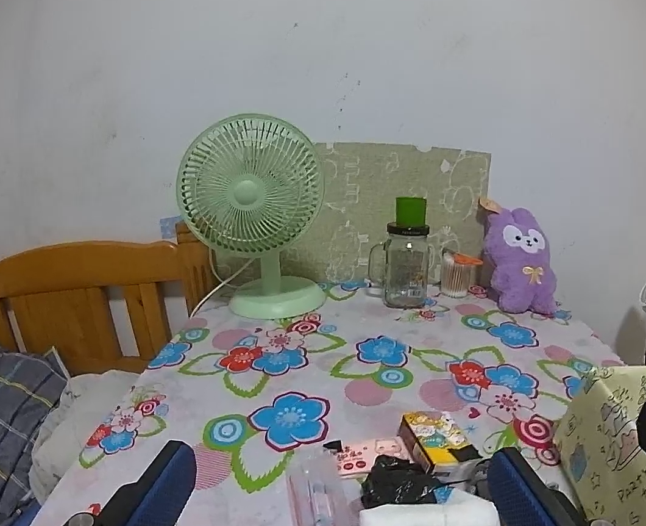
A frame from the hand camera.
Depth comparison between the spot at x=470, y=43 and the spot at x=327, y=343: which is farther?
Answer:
The spot at x=470, y=43
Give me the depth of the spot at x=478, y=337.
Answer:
52.0 centimetres
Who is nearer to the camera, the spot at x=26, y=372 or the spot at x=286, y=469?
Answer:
The spot at x=286, y=469
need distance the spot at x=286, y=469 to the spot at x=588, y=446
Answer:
26.2 centimetres
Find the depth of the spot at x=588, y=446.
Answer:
21.9 centimetres
